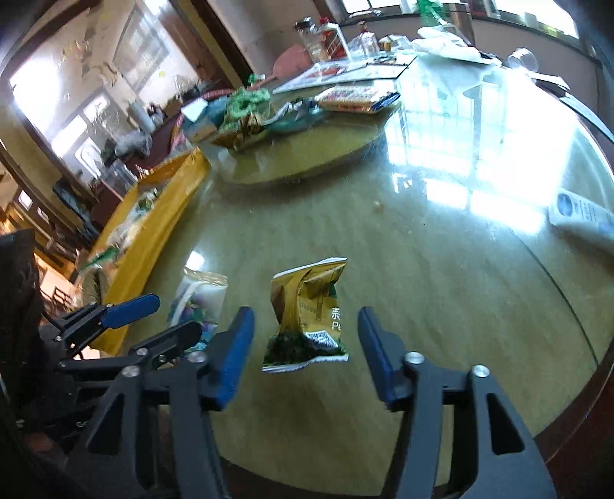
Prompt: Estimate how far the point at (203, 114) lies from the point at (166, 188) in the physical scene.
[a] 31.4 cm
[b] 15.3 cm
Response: [a]

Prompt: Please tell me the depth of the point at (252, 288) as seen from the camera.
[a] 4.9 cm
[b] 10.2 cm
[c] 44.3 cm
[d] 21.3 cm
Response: [d]

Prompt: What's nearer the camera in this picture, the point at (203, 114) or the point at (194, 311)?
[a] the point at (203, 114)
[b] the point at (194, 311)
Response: [b]

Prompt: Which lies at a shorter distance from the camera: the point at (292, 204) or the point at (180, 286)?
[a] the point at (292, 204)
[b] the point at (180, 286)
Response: [b]

